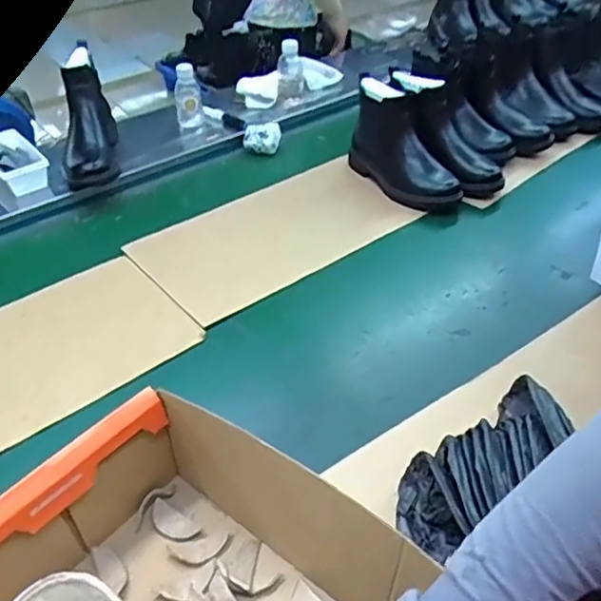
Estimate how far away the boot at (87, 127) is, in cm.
107.7
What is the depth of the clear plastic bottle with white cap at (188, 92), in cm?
119.3
